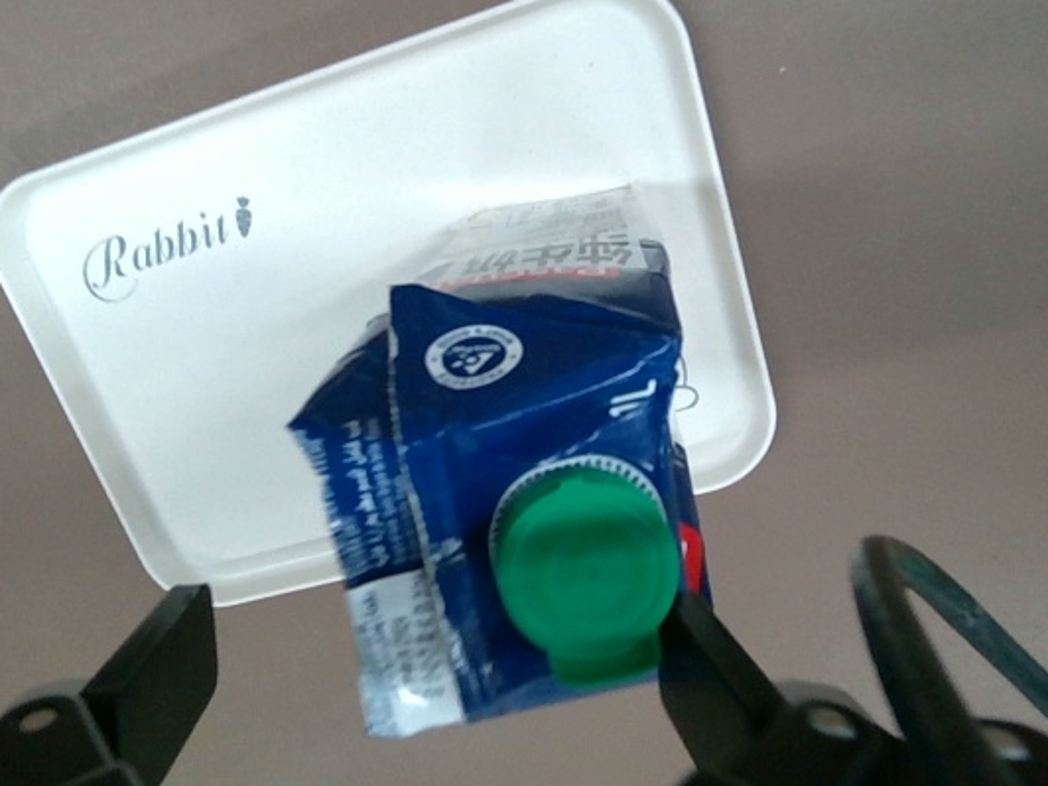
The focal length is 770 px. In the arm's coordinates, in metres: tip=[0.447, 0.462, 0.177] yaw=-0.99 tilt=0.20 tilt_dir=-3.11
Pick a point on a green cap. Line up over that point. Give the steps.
Green cap: at (588, 560)
Going straight down, the gripper lands at: (439, 593)
Offset right in the picture ≈ 0.030 m
Offset up in the picture ≈ 0.031 m
Picture right, in the arm's axes = (cos(yaw), sin(yaw)) = (cos(-0.99), sin(-0.99)) = (0.549, -0.836)
Picture up, in the arm's axes = (-sin(yaw), cos(yaw)) = (0.836, 0.549)
Move = offset right × picture right + offset up × picture up = 0.030 × (0.549, -0.836) + 0.031 × (0.836, 0.549) = (0.042, -0.008) m
Goal = tip + move = (0.447, 0.462) + (0.042, -0.008) = (0.489, 0.454) m
Distance to move = √(0.042² + (-0.008)²) = 0.043 m
Lined up already (within 0.02 m)? 0.043 ≥ 0.02, so no
